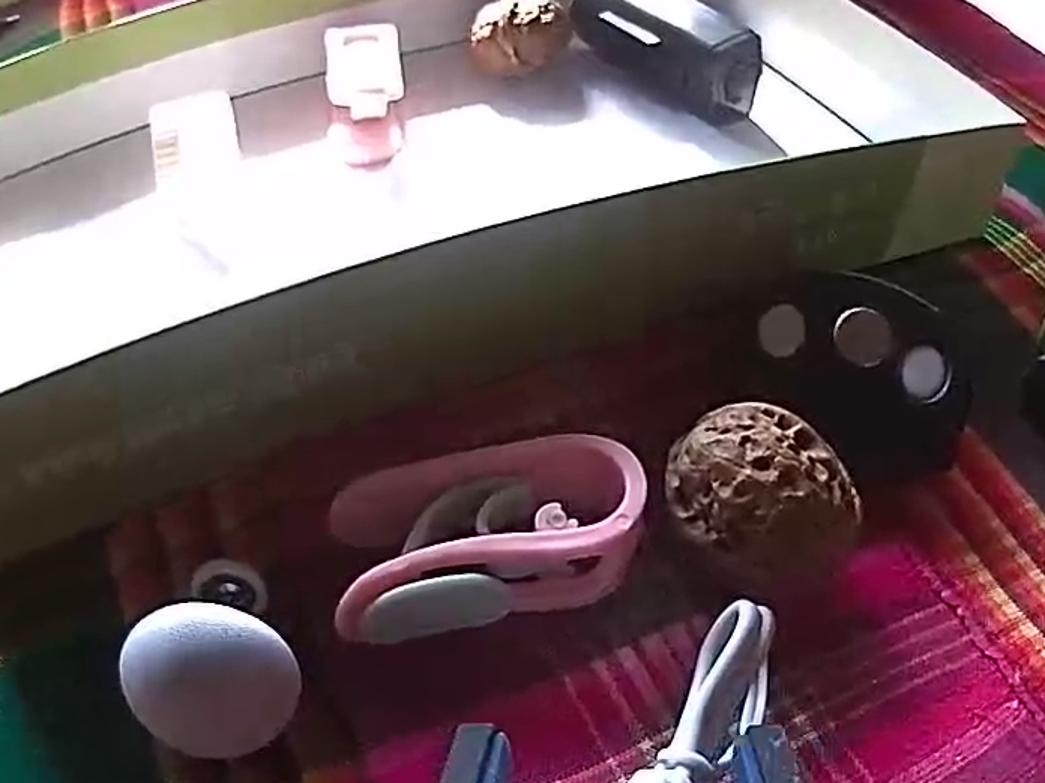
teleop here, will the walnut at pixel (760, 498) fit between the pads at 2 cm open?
No

